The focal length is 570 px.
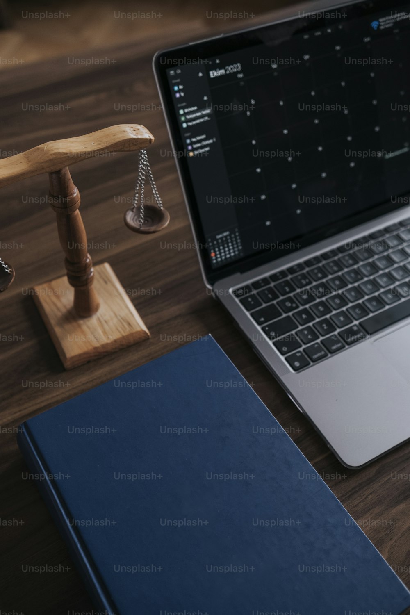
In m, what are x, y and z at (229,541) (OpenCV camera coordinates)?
(0.02, 0.22, 0.54)

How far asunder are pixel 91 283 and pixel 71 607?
36 cm

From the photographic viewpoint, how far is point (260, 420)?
627mm

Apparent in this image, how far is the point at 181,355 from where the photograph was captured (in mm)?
680

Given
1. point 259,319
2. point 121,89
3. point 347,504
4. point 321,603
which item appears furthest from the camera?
point 121,89

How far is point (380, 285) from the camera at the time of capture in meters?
0.78

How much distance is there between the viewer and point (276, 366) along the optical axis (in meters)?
0.70

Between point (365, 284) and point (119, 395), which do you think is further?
point (365, 284)

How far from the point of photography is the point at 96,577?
1.73ft

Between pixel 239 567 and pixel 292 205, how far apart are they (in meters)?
0.48

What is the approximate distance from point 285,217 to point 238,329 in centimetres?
18

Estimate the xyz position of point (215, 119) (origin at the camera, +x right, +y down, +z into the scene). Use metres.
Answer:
(0.01, -0.24, 0.71)

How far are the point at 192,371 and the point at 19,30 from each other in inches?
118

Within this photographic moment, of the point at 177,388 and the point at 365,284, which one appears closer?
the point at 177,388

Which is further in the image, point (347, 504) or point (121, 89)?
point (121, 89)

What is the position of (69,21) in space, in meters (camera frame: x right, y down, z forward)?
(-0.75, -1.58, 3.14)

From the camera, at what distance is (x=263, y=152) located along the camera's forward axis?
2.48ft

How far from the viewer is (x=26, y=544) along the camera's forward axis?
593 millimetres

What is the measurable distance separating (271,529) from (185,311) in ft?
1.08

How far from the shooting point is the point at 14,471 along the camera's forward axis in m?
0.64

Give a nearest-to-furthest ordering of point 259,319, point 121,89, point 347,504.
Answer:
point 347,504 < point 259,319 < point 121,89

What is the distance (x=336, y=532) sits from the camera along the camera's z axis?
56 centimetres

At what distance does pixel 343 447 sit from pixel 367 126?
0.46 meters
